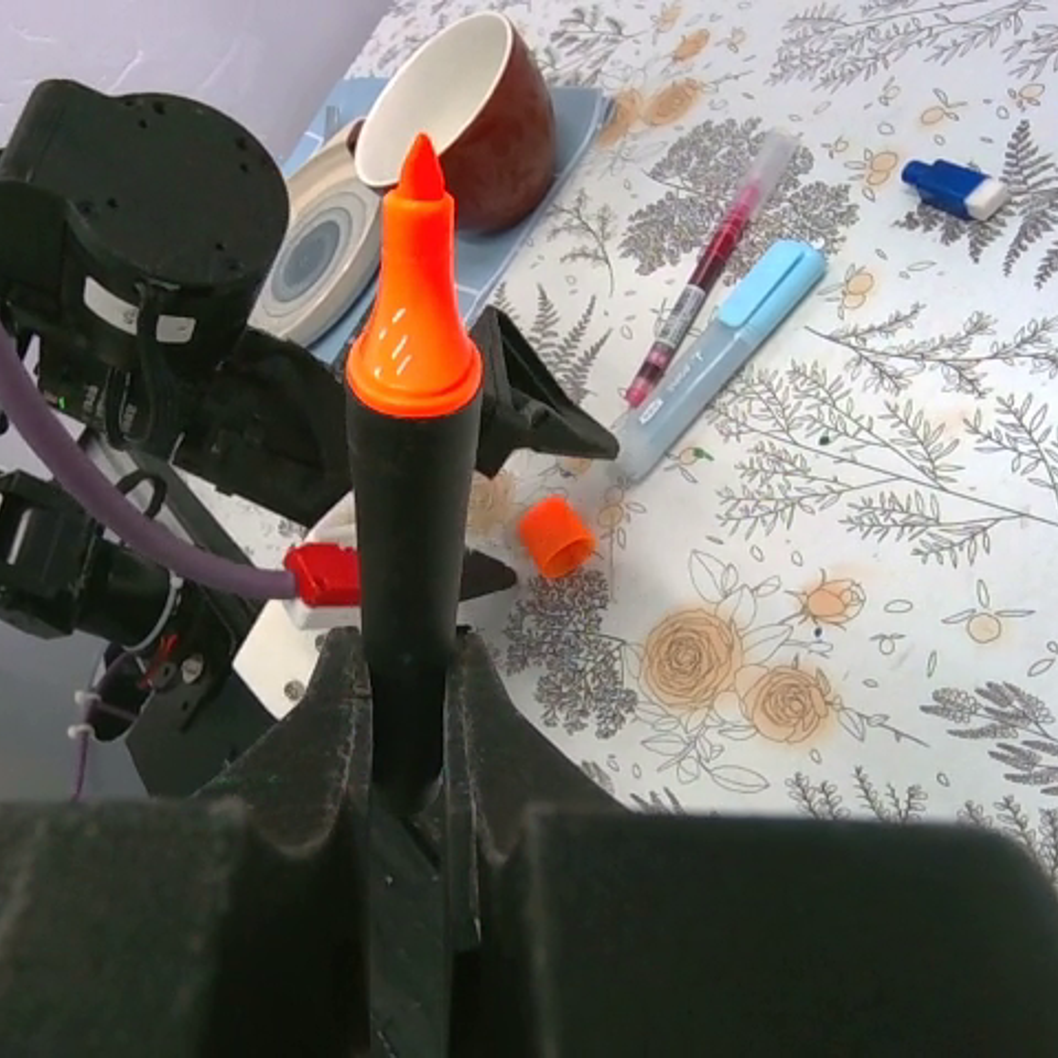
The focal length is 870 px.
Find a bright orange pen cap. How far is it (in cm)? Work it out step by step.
Position in the image: (415, 362)
Edge pixels: (384, 197), (422, 417)
Span in pixels = √((422 − 384)² + (417 − 197)²) = 223 px
Real span ≈ 2.4 cm
Distance from the camera = focal length × real span ÷ span in pixels = 870 × 2.4 ÷ 223 = 9.4 cm
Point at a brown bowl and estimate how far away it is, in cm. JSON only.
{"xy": [503, 133], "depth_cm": 44.6}
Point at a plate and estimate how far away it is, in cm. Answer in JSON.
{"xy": [327, 263], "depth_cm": 62.4}
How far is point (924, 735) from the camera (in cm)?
26.5
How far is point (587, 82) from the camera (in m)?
0.518
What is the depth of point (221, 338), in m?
0.245
